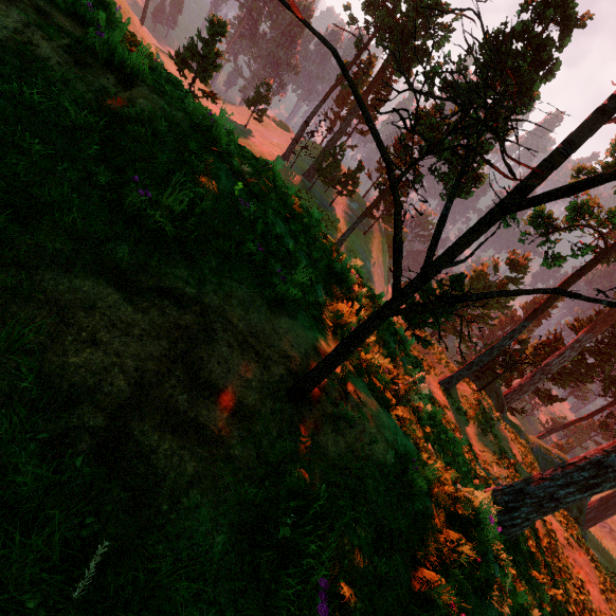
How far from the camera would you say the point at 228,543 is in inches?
84.4

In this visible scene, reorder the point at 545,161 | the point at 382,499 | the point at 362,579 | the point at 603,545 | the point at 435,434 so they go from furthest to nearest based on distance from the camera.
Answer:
1. the point at 603,545
2. the point at 435,434
3. the point at 382,499
4. the point at 362,579
5. the point at 545,161

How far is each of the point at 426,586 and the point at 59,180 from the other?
4.98 meters

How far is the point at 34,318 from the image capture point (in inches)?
85.2

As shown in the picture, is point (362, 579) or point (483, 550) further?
point (483, 550)

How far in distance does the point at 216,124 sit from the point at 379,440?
14.6 ft

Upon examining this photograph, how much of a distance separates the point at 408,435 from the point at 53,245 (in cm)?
424

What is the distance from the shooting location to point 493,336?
239 feet

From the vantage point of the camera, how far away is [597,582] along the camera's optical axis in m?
13.8

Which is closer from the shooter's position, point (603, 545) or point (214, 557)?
point (214, 557)

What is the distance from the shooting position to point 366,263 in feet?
138

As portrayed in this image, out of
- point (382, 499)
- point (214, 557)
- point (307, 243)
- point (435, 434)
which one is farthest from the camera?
point (435, 434)

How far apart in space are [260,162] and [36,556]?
755 centimetres

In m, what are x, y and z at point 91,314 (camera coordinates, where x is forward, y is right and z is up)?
(2.44, -1.55, -0.05)

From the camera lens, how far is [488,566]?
4.22 metres

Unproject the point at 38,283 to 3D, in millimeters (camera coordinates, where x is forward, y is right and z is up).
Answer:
(2326, -1839, 169)

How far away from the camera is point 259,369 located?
126 inches

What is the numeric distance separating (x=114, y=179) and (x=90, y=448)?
240 cm

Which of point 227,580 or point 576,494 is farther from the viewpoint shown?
point 576,494

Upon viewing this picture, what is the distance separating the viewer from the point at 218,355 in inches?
118

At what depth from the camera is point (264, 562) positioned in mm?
2237

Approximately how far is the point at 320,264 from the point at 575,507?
31.7 meters

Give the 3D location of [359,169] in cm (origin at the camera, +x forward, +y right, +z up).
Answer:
(3875, 586, 1573)
